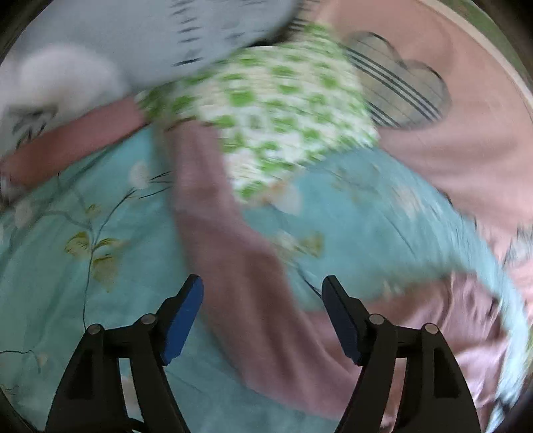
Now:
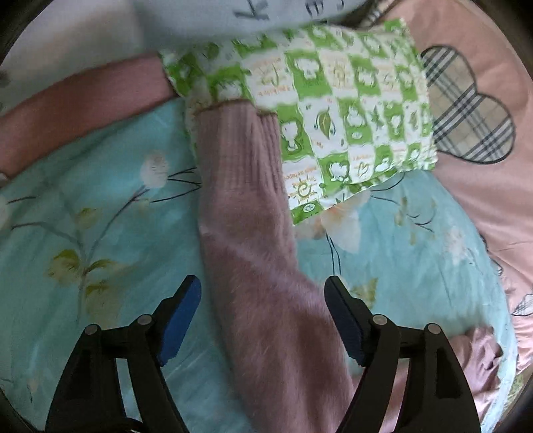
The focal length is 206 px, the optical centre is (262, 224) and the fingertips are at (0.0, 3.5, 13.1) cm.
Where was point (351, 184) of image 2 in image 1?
[287, 164]
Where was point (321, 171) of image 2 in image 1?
[258, 157]
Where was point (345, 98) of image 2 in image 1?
[271, 101]
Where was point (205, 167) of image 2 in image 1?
[173, 166]
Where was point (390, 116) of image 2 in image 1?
[314, 106]
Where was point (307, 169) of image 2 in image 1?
[246, 158]
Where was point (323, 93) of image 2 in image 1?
[252, 101]
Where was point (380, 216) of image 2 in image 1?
[319, 186]
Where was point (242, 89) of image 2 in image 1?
[191, 110]
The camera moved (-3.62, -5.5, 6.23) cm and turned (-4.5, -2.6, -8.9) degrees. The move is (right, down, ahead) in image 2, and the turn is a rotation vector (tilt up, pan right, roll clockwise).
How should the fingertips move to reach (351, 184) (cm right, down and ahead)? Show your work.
In image 1: (287, 164)
Lens distortion: too large to triangulate
Depth ≈ 21.8 cm
Right of the camera ≈ 10.2 cm
Down from the camera ≈ -4.6 cm
From the fingertips = (right, down, depth) - fingertips = (10.2, -4.6, 21.8) - (0.0, 3.5, 13.1) = (10.2, -8.1, 8.7) cm
If I closed now, would that point be between the fingertips? no
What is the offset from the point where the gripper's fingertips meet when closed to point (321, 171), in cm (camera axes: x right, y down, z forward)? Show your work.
In image 1: (258, 157)
Lens distortion: too large to triangulate
Depth ≈ 20.0 cm
Right of the camera ≈ 6.1 cm
Down from the camera ≈ -5.4 cm
From the fingertips = (right, down, depth) - fingertips = (6.1, -5.4, 20.0) - (0.0, 3.5, 13.1) = (6.1, -8.9, 6.9) cm
If I closed now, would that point be between the fingertips? no
